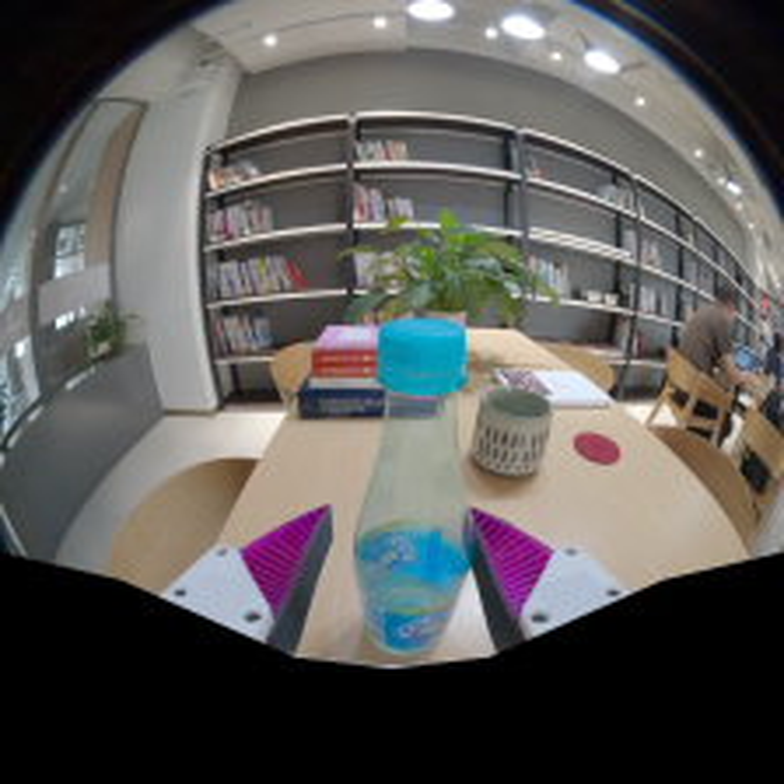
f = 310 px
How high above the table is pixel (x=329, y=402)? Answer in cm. 3.0 centimetres
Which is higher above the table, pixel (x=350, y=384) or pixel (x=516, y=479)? pixel (x=350, y=384)
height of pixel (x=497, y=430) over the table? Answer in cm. 6.8 centimetres
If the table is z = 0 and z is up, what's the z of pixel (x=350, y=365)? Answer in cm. 8.7 centimetres
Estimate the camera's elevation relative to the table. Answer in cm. 24.9 centimetres
